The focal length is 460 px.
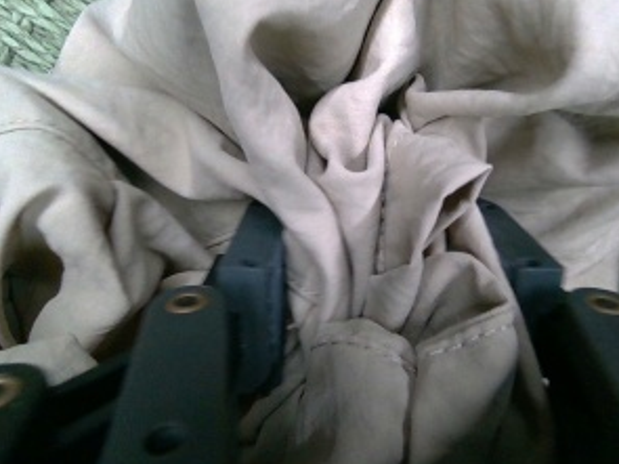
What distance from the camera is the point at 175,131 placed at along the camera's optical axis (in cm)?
9.4

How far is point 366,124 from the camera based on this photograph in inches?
3.17

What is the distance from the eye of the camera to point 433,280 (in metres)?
0.075

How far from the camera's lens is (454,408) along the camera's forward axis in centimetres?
6.3

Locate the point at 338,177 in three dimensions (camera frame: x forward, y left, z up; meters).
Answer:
(0.079, -0.005, 0.010)

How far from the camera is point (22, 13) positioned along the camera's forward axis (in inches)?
5.46

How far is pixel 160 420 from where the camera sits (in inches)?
2.02

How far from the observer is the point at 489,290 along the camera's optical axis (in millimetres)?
71

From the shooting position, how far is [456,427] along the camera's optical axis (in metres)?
0.062

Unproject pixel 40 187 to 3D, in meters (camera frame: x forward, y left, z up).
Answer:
(0.084, 0.048, 0.008)

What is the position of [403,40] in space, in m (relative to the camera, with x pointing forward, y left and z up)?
(0.082, -0.018, 0.035)

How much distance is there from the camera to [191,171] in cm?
9.4

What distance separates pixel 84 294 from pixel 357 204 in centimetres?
5.1
